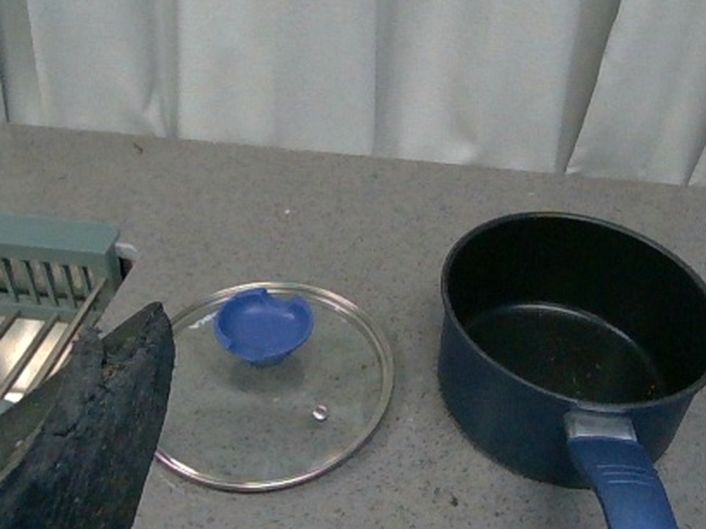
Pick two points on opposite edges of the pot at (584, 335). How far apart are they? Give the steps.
Physical size ~ 13.9 cm
Edge pixels: (443, 395), (681, 417)
Size in the image = sqrt((681 - 443)**2 + (417 - 395)**2) = 239 px
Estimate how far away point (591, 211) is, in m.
0.658
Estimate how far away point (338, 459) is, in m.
0.401
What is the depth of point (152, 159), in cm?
68.7
